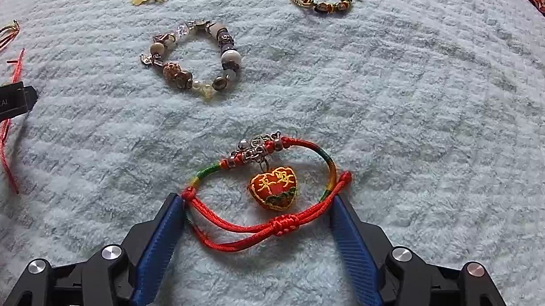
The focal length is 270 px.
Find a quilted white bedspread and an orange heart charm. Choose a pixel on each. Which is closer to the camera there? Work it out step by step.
Quilted white bedspread: pixel (462, 115), depth ≈ 13.7 cm
Orange heart charm: pixel (273, 189), depth ≈ 10.9 cm
Compare the depths: 10.9 < 13.7
Answer: orange heart charm
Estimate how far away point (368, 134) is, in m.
0.132
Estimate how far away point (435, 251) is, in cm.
9.8
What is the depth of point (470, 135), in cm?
13.0
